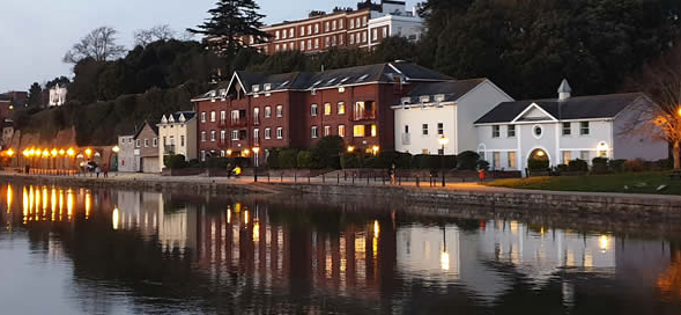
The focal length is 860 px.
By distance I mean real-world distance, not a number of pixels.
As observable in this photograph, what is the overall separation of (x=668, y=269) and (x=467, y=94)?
43615 mm

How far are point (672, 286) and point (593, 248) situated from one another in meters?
8.18

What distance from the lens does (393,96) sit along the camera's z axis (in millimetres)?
74617

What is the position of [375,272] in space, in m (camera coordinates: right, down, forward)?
(1.00, 3.37, 25.40)

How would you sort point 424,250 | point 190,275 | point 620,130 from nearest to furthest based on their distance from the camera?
1. point 190,275
2. point 424,250
3. point 620,130

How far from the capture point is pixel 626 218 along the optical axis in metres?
39.3

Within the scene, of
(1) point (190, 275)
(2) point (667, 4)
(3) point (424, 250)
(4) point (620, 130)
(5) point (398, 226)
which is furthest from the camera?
(2) point (667, 4)

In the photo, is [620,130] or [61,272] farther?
[620,130]

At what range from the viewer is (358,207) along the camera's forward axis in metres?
50.9

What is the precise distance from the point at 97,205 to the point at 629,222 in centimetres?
3519

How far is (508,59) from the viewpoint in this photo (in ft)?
246

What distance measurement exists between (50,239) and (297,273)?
15.1 metres

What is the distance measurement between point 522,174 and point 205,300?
45.4m

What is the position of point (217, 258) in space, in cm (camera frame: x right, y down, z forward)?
(-417, 342, 2907)

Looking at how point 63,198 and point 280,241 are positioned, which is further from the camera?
point 63,198

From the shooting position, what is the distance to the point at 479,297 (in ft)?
69.7

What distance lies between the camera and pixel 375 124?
74101 millimetres

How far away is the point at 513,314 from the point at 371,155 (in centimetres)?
5213

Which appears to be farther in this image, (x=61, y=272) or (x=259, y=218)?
(x=259, y=218)

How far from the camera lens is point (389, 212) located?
47.2 meters

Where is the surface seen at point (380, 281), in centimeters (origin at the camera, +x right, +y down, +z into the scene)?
(109, 339, 2366)

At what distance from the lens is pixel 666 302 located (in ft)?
66.7

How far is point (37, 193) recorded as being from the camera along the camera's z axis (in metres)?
74.9
